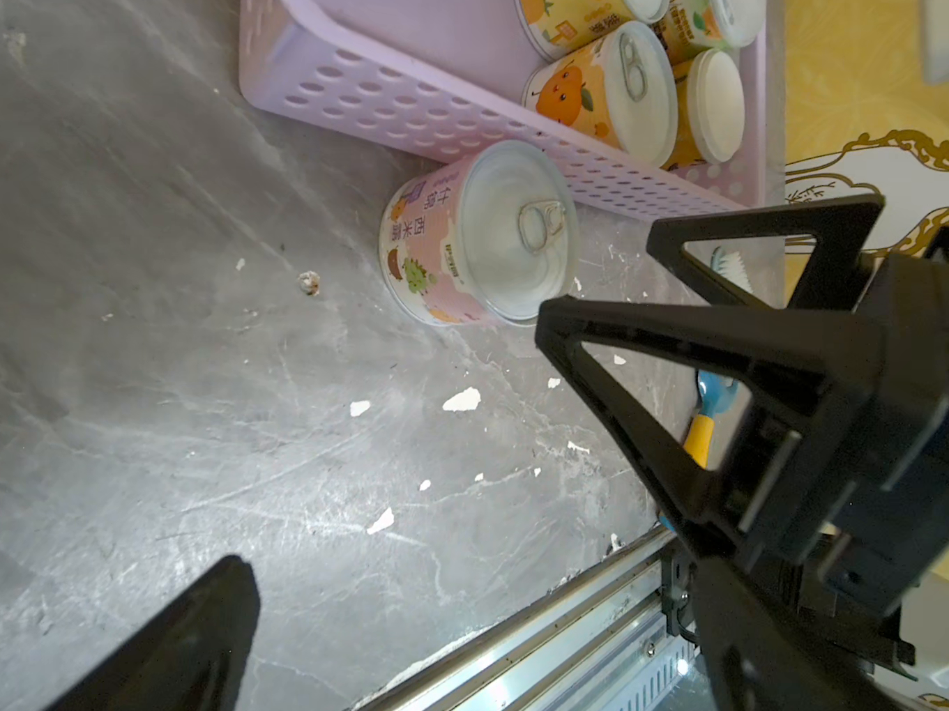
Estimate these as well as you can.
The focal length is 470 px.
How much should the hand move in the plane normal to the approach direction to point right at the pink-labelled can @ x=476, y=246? right: 0.3 cm, up: 2.8 cm
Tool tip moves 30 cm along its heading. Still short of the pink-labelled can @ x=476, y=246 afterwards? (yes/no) no
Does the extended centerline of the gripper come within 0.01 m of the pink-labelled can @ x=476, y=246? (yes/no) no
